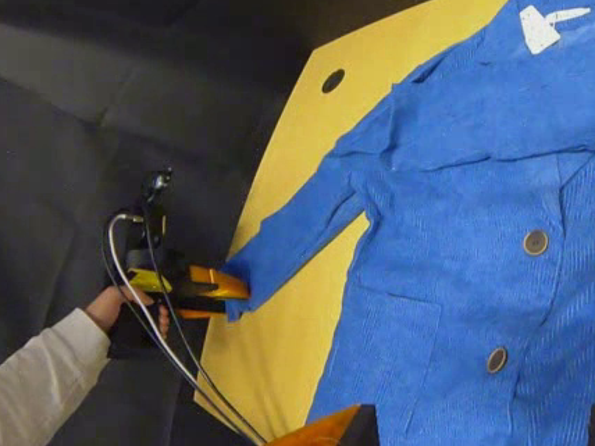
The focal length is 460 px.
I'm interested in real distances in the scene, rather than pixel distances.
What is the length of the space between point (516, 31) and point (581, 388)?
0.449 meters

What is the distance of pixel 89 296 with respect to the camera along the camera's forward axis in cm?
109.9

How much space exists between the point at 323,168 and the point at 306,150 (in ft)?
0.336

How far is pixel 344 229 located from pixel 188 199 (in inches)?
24.99

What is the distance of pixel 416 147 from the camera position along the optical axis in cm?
47.3

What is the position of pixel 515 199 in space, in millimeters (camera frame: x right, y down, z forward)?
(185, -24, 348)

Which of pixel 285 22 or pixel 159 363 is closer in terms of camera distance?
pixel 285 22

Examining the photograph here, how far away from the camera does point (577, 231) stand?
0.953 ft

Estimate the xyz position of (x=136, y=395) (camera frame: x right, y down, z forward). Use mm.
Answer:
(-459, 482, 1043)

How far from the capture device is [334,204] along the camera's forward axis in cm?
57.8

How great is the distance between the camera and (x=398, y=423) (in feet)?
1.174

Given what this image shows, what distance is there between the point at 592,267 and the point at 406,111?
31.9cm

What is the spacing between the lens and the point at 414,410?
1.142 feet

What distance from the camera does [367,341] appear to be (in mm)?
435

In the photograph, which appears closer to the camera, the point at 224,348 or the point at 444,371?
the point at 444,371

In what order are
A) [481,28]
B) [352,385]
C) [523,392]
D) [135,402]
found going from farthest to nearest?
[135,402]
[481,28]
[352,385]
[523,392]

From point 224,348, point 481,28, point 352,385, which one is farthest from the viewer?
point 224,348

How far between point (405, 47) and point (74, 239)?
931 millimetres

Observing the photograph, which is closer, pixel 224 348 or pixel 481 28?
pixel 481 28

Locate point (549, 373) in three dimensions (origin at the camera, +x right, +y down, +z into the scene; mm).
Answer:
(172, 124, 262)

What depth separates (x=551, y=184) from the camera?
322 millimetres

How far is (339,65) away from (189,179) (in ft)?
1.620

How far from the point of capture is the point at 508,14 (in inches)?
18.06
